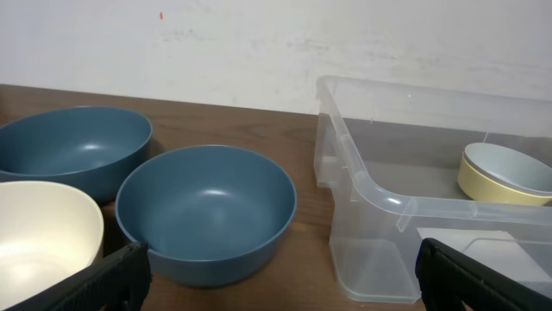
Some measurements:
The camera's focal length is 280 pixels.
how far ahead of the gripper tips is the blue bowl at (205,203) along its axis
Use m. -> about 0.211 metres
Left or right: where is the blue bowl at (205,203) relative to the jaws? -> left
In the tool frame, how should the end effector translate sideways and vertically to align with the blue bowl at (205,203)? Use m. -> 0.089 metres to the left, 0.130 metres down
